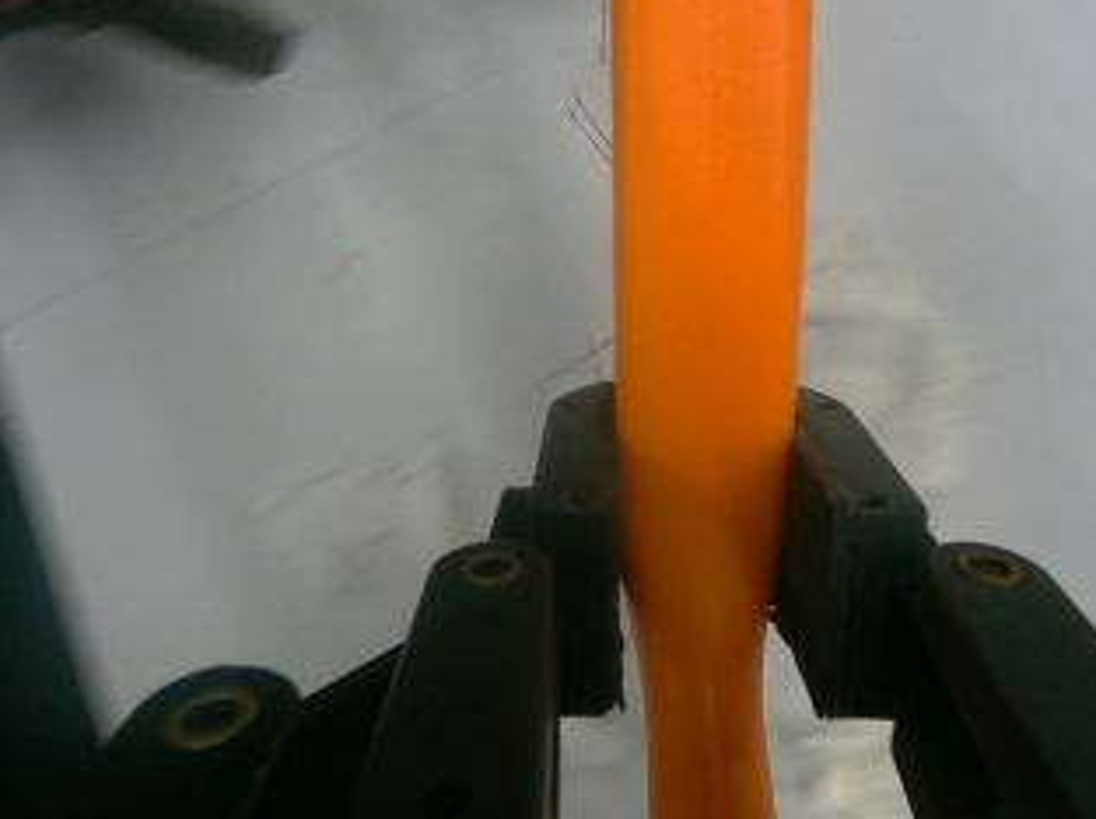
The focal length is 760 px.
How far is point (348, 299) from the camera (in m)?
0.244
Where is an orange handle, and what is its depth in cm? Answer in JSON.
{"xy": [712, 43], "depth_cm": 7.7}
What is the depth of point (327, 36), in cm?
26.9
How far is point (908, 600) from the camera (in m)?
0.074
